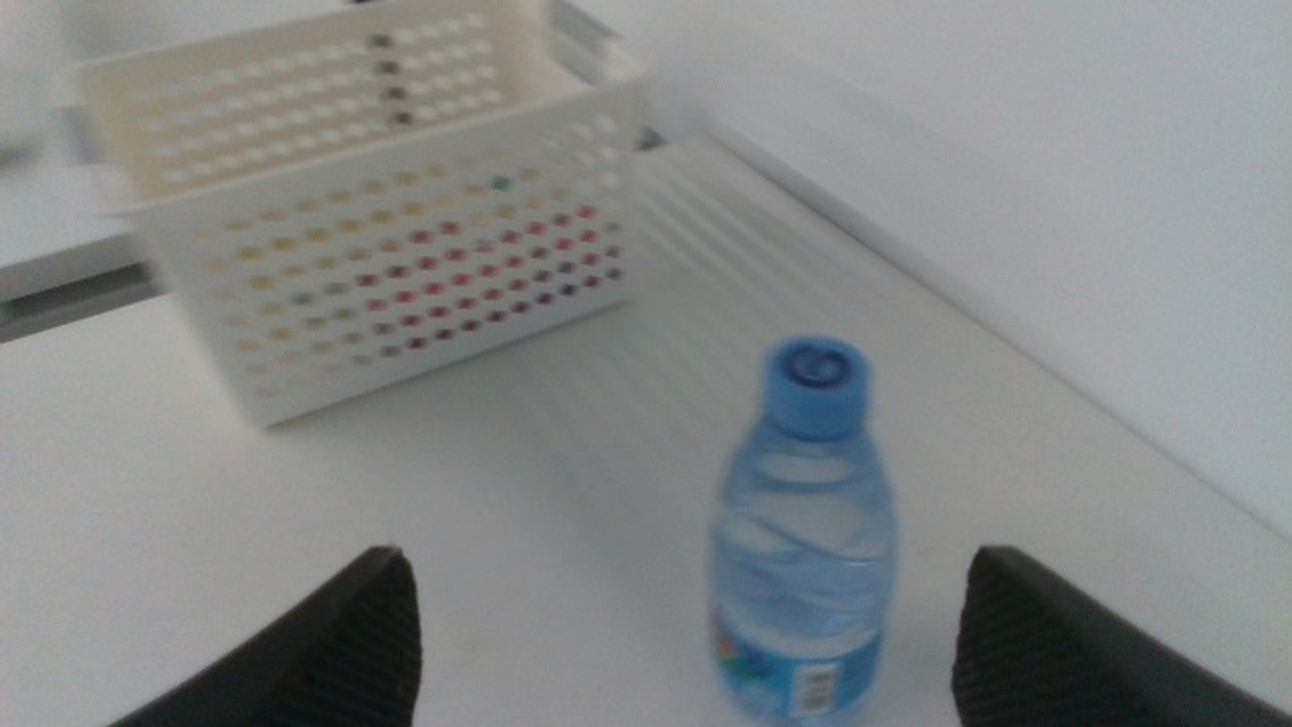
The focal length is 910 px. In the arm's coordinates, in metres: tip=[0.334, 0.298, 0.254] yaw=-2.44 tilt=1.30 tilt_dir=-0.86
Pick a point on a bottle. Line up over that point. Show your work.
Bottle: pixel (804, 546)
Spot straight below the gripper: below the picture
Offset right in the picture: about 0.043 m
Offset up in the picture: about 0.130 m
Picture right, in the arm's axes = (cos(yaw), sin(yaw)) = (cos(-2.44), sin(-2.44)) = (-0.764, -0.645)
Picture up, in the arm's axes = (-sin(yaw), cos(yaw)) = (0.645, -0.764)
Move = offset right * picture right + offset up * picture up = 0.043 * (-0.764, -0.645) + 0.130 * (0.645, -0.764) = (0.051, -0.127) m
Target = tip + move = (0.334, 0.298) + (0.051, -0.127) = (0.385, 0.171) m
Length of the move = sqrt(0.051^2 + (-0.127)^2) = 0.137 m
Already lined up (within 0.02 m)? 0.137 >= 0.02, so no
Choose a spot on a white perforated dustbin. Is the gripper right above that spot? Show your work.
White perforated dustbin: pixel (384, 204)
Spot straight below the gripper: below the picture
Offset right in the picture: about -0.133 m
Offset up in the picture: about 0.314 m
Picture right, in the arm's axes = (cos(yaw), sin(yaw)) = (cos(-2.44), sin(-2.44)) = (-0.764, -0.645)
Picture up, in the arm's axes = (-sin(yaw), cos(yaw)) = (0.645, -0.764)
Move = offset right * picture right + offset up * picture up = -0.133 * (-0.764, -0.645) + 0.314 * (0.645, -0.764) = (0.304, -0.154) m
Target = tip + move = (0.334, 0.298) + (0.304, -0.154) = (0.638, 0.144) m
Length of the move = sqrt(0.304^2 + (-0.154)^2) = 0.341 m
Lined up (within 0.02 m)? 0.341 >= 0.02, so no
